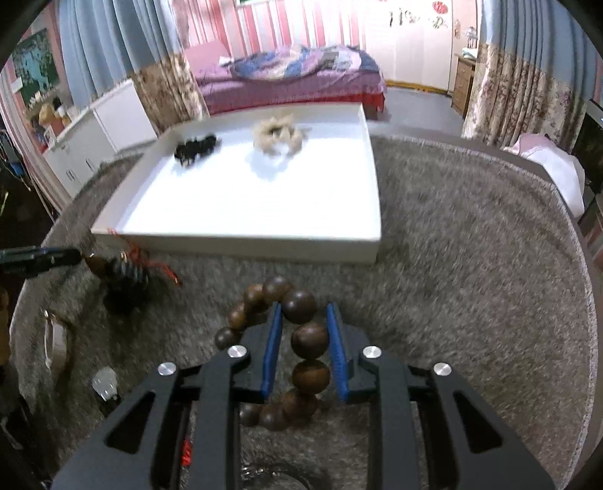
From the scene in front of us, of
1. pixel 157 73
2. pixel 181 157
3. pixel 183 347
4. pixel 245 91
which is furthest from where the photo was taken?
pixel 245 91

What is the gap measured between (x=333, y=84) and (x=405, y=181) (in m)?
1.874

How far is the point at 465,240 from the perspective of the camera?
179mm

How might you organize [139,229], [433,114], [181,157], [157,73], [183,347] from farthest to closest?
1. [433,114]
2. [157,73]
3. [181,157]
4. [139,229]
5. [183,347]

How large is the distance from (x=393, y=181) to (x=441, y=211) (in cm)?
6.1

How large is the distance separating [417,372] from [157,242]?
22.7cm

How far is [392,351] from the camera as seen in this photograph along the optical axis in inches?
5.42

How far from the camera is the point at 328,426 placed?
11.4 centimetres

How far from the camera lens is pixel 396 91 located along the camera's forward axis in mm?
2456

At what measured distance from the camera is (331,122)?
310 millimetres

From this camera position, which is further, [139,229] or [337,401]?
[139,229]

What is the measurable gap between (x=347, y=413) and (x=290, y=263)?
122 mm

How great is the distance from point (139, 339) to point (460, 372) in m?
0.257

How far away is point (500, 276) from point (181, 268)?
29.3 centimetres

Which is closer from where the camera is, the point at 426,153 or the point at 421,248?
the point at 421,248

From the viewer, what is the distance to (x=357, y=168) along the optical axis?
0.249 m

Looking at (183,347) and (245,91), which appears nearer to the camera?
(183,347)

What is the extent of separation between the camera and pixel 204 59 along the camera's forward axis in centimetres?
238.2

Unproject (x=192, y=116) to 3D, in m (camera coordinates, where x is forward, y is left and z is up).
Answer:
(1.257, 0.714, 0.839)

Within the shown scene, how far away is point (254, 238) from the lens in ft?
0.559

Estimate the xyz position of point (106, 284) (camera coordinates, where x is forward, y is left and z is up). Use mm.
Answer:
(157, 178, -35)

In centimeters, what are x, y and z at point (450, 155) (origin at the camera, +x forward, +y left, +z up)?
(25.5, -20.1, 12.1)

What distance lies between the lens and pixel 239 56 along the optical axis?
2911mm
